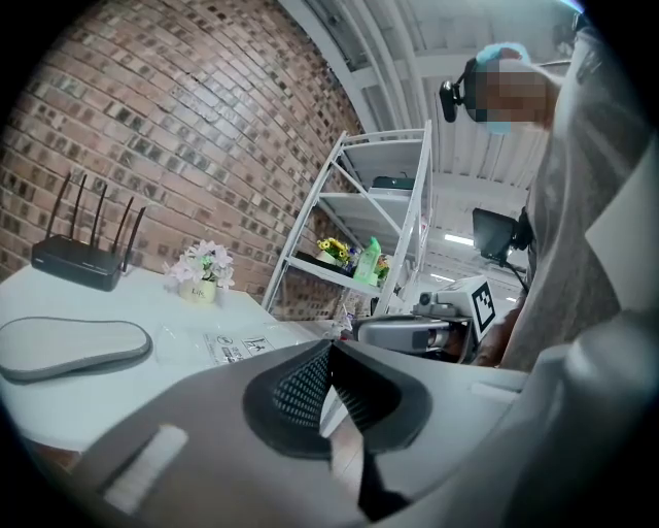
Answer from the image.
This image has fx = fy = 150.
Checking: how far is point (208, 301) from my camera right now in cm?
44.0 centimetres
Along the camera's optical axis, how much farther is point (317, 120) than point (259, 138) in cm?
20.2 centimetres
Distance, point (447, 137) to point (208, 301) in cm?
255.8 centimetres
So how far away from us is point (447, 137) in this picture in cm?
126.0 centimetres
